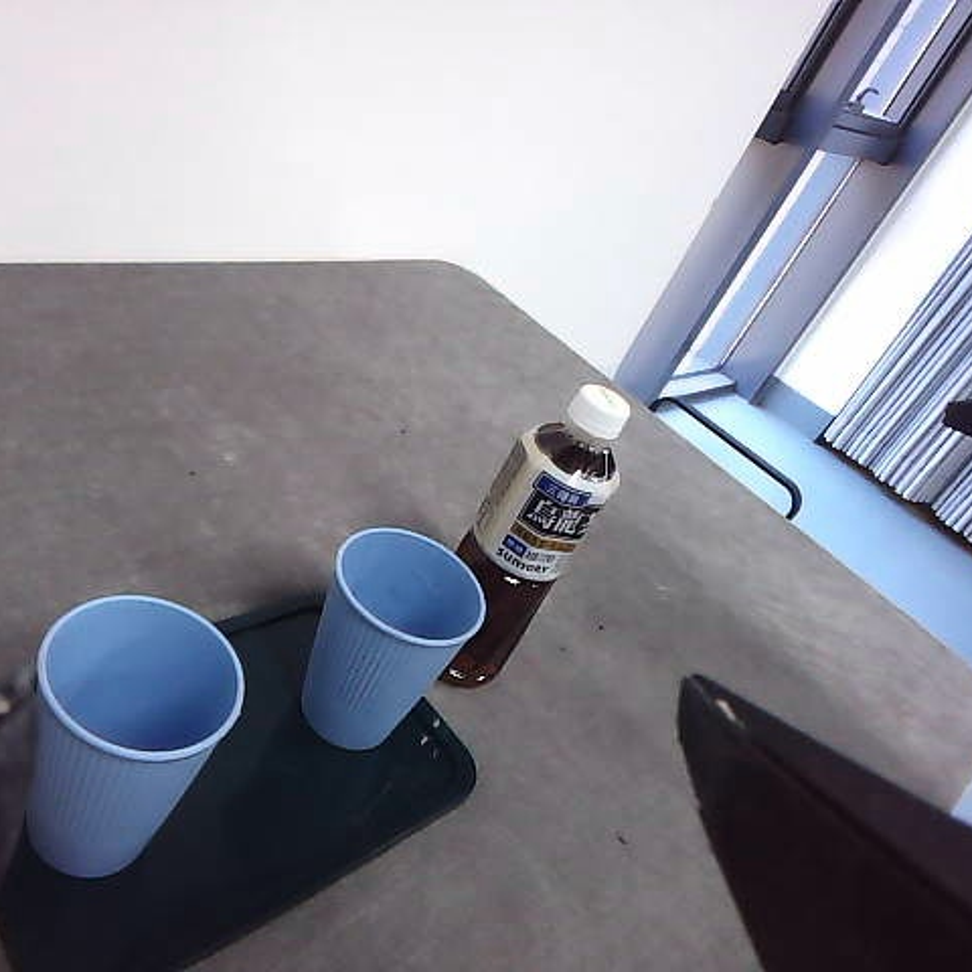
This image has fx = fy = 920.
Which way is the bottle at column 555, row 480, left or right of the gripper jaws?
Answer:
To line up with the bottle at column 555, row 480, the gripper must shift right.
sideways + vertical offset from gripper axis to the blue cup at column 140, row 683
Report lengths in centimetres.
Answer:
The in-plane displacement from the gripper axis to the blue cup at column 140, row 683 amounts to 10.3 cm to the left and 16.2 cm down.
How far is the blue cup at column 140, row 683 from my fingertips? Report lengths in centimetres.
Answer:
The gap from the gripper tips to the blue cup at column 140, row 683 is around 32.4 cm.
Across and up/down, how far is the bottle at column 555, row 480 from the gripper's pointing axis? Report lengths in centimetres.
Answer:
The in-plane displacement from the gripper axis to the bottle at column 555, row 480 amounts to 10.7 cm to the right and 10.4 cm down.
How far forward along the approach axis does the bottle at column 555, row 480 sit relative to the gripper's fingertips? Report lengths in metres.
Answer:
The approach-axis offset between the TCP and the bottle at column 555, row 480 is 0.373 m.
